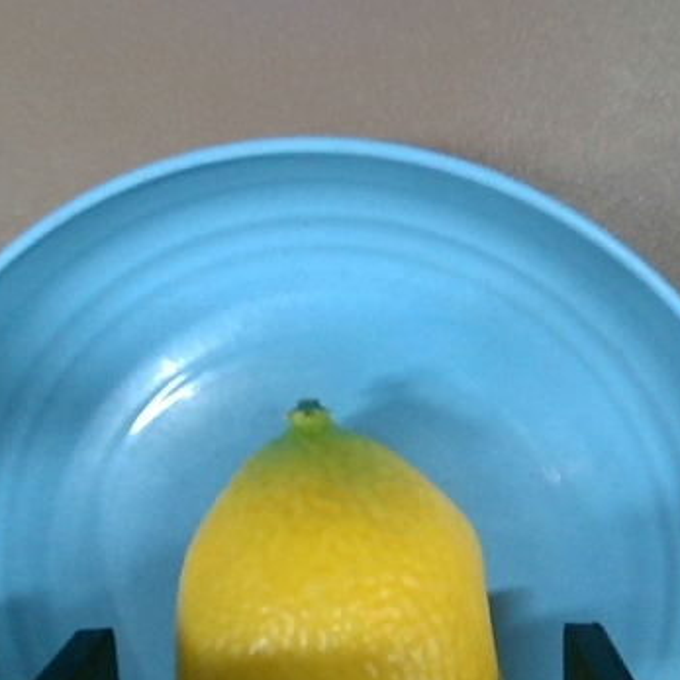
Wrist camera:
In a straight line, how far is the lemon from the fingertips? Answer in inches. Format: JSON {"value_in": 2.0}
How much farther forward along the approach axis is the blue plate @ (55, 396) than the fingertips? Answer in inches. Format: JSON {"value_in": 0.4}
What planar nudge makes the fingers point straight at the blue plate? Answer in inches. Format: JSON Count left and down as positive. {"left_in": 2.5, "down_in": -2.0}
